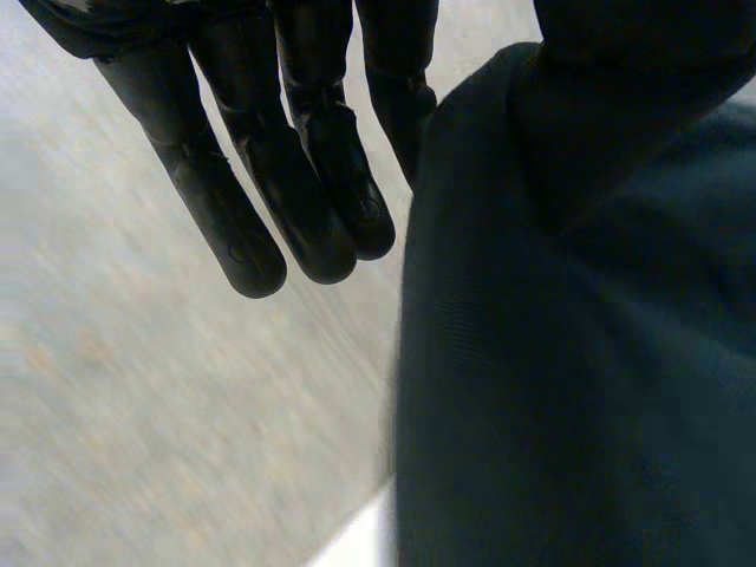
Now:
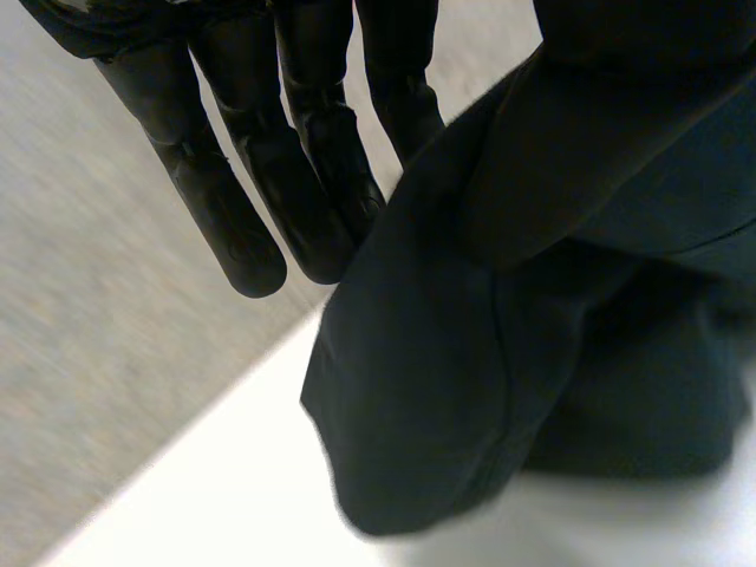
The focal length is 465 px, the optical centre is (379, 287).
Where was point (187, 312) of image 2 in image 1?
[323, 449]
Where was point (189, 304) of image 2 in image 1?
[325, 442]
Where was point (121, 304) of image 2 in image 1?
[272, 444]
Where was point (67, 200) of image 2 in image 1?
[237, 359]
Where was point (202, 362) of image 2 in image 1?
[334, 493]
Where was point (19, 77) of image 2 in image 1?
[210, 267]
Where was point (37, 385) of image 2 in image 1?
[206, 516]
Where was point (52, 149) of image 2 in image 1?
[228, 319]
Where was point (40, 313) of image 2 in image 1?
[212, 454]
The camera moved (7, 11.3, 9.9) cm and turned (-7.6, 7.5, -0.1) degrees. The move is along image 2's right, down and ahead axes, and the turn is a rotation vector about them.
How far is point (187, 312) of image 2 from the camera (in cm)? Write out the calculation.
Same point in image 1: (323, 449)
Lens distortion: small
Corrected for the turn = (323, 449) rotated by (7.6, -7.5, 0.1) degrees = (263, 385)
Parallax in x = 263 − 187 = 76 px
Pixels from centre = 263 − 379 = -116 px
Depth = (focal length × move right − pixels from centre × move ahead) / parallax = (465 × 7 − (-116) × 9.9) / 76 = (3255 − (-1148.4)) / 76 = 4403.4 / 76 = 57.9 cm
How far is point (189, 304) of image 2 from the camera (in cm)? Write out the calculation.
Same point in image 1: (325, 442)
Lens distortion: small
Corrected for the turn = (325, 442) rotated by (7.6, -7.5, 0.1) degrees = (265, 379)
Parallax in x = 265 − 189 = 76 px
Pixels from centre = 265 − 379 = -114 px
Depth = (focal length × move right − pixels from centre × move ahead) / parallax = (465 × 7 − (-114) × 9.9) / 76 = (3255 − (-1128.6)) / 76 = 4383.6 / 76 = 57.7 cm
